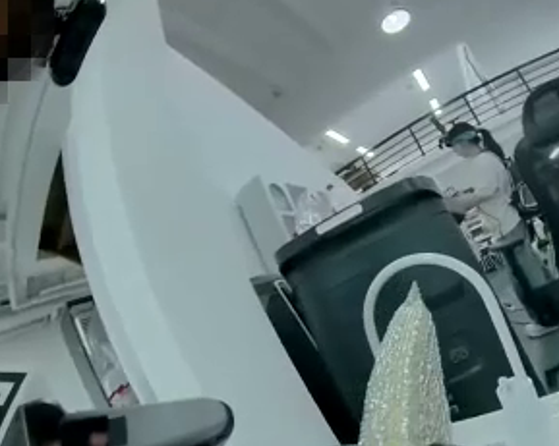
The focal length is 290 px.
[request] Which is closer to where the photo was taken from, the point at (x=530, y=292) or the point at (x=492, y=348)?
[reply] the point at (x=492, y=348)
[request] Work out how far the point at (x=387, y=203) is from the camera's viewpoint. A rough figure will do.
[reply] 73 cm
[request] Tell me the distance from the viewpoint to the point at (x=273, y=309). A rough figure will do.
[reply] 119 cm
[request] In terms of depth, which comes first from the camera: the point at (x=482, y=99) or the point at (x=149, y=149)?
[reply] the point at (x=149, y=149)
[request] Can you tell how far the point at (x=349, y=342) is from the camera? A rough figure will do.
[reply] 76 cm
